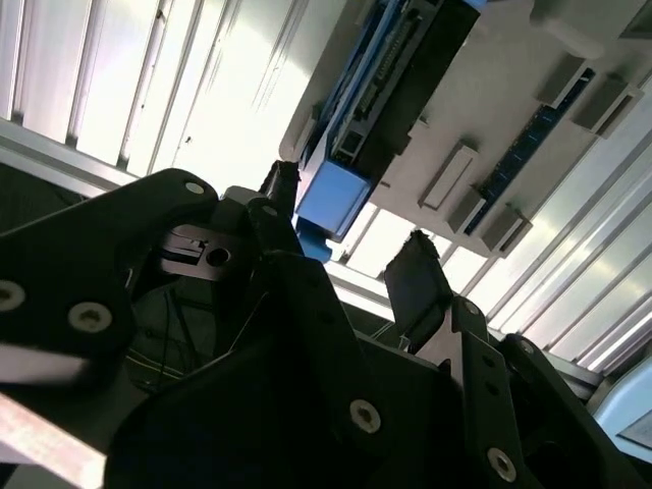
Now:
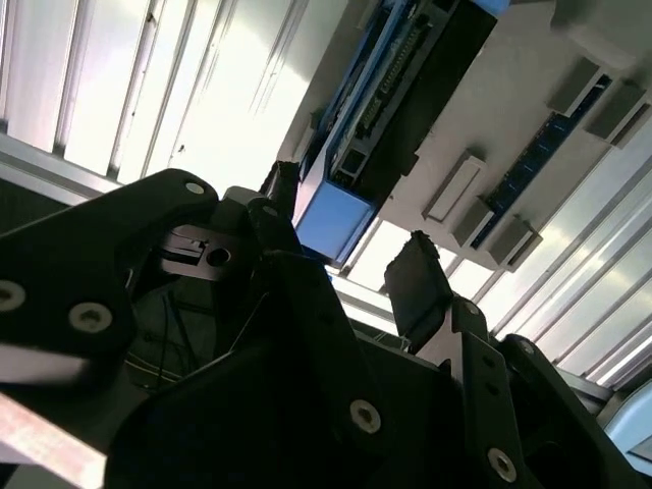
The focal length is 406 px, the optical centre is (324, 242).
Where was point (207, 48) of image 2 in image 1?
[213, 43]
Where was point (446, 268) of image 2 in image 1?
[442, 256]
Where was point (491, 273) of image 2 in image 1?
[484, 260]
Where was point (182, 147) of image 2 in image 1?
[189, 138]
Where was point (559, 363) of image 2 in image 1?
[551, 349]
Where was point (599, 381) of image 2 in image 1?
[590, 366]
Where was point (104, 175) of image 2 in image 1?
[114, 165]
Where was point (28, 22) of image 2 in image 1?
[44, 19]
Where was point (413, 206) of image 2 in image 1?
[409, 194]
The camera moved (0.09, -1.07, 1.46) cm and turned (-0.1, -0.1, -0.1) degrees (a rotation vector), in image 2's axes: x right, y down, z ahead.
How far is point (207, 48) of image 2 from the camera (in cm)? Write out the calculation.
Same point in image 1: (213, 43)
Lens distortion: small
With the camera's turn undone = (213, 43) rotated by (0.1, 0.1, 0.1) degrees = (214, 42)
Shift in x = 214 - 207 = 7 px, too small to triangulate
Depth by eye ≈ 26.4 cm
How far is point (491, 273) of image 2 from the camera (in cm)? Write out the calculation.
Same point in image 1: (484, 260)
Lens distortion: small
With the camera's turn undone = (484, 260) rotated by (0.1, 0.1, 0.1) degrees = (485, 260)
Shift in y = 260 - 273 = -13 px
Pixels from centre = 260 - 242 = 18 px
Depth = (focal length · move down - pixels from centre · move ahead) / shift = (406 · (-1.07) - 18 · 1.46) / (-13) = (-434.42 - 26.28) / (-13) = -460.7 / (-13) = 35.4 cm
